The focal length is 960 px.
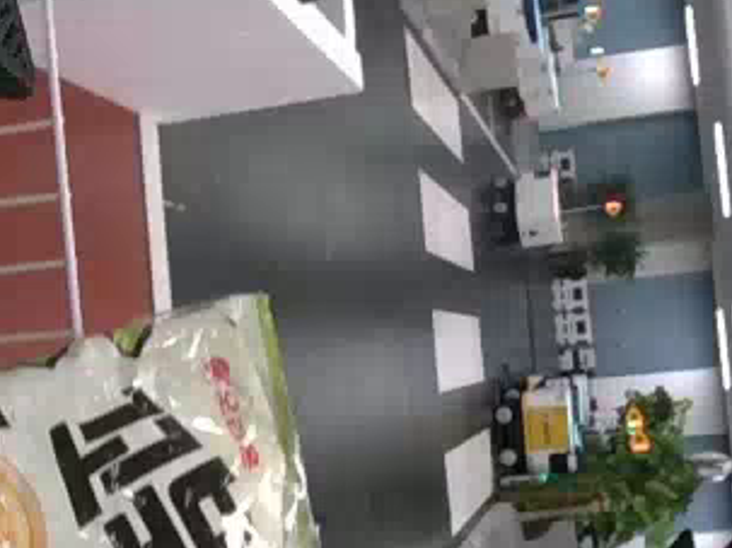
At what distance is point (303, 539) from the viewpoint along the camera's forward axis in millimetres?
359

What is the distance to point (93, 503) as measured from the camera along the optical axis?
12.32 inches

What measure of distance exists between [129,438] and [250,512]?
0.169 feet

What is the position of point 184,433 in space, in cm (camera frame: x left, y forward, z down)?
(6.4, 33.9, 5.7)

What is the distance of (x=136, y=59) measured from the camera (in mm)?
2182

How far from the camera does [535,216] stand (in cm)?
832.3

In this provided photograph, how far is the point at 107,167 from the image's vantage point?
245.9 centimetres

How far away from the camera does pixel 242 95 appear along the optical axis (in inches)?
98.23

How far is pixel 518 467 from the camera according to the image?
22.818 ft

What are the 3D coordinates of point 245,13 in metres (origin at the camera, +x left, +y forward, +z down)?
(0.238, 1.942, -0.517)

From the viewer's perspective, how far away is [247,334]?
377mm

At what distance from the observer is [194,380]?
35.3 centimetres

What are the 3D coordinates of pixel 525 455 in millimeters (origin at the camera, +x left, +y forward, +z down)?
(-1180, 6936, 1348)
